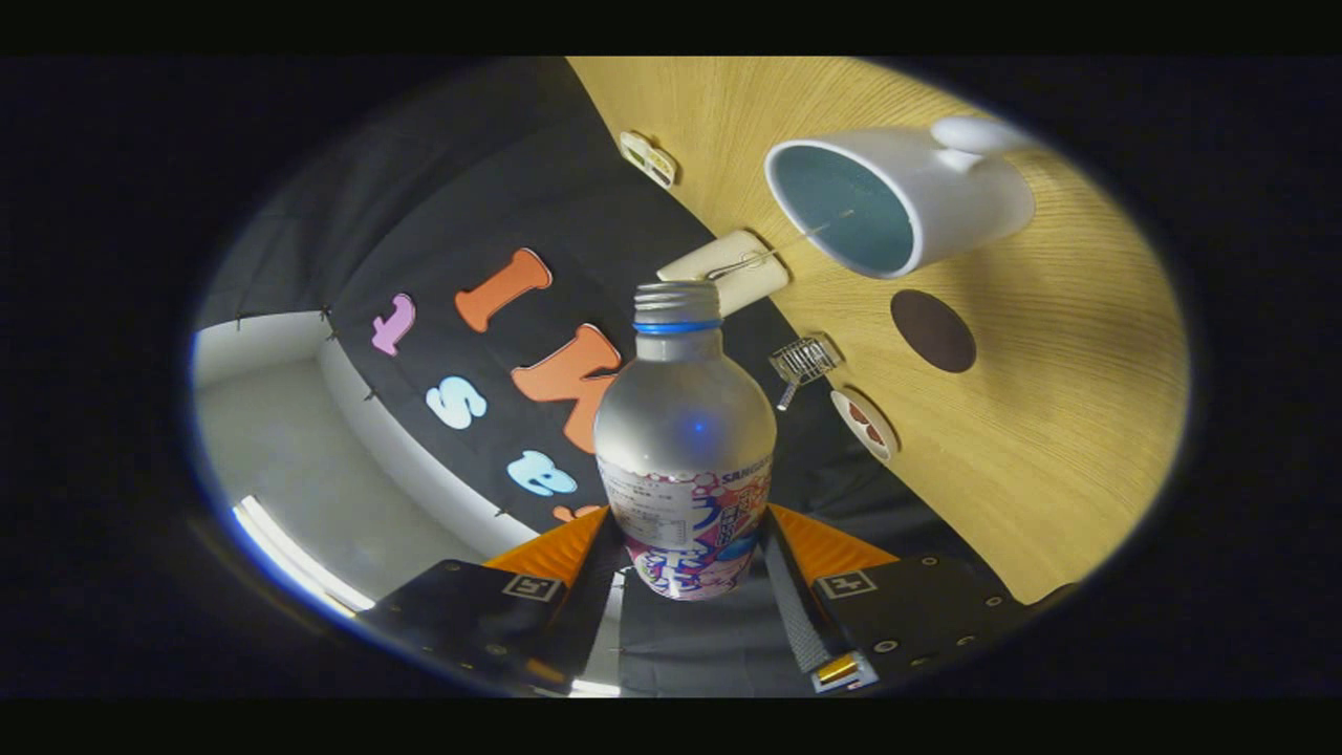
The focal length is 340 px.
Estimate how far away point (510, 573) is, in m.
0.076
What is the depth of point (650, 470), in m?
0.098
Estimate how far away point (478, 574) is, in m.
0.072
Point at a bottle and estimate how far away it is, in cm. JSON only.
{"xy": [687, 431], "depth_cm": 9.6}
